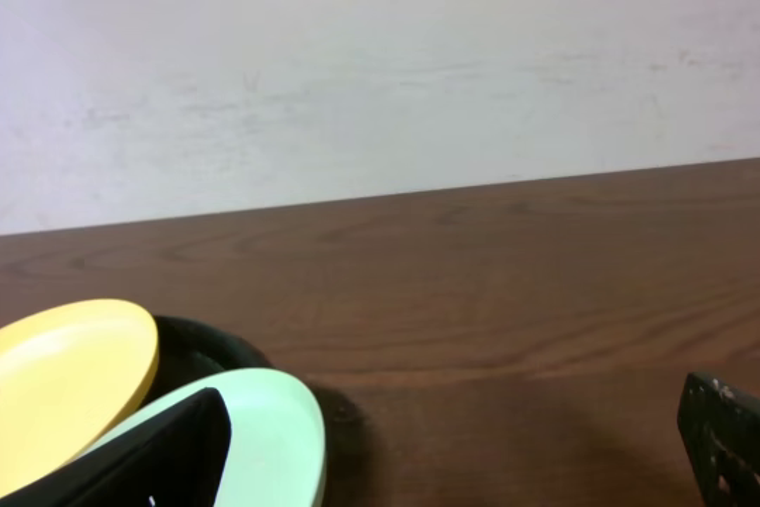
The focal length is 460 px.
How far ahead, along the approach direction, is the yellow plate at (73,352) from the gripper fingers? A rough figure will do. It's 23 cm.
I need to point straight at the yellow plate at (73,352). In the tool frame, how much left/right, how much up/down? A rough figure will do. You'd move 30 cm left and 16 cm down.
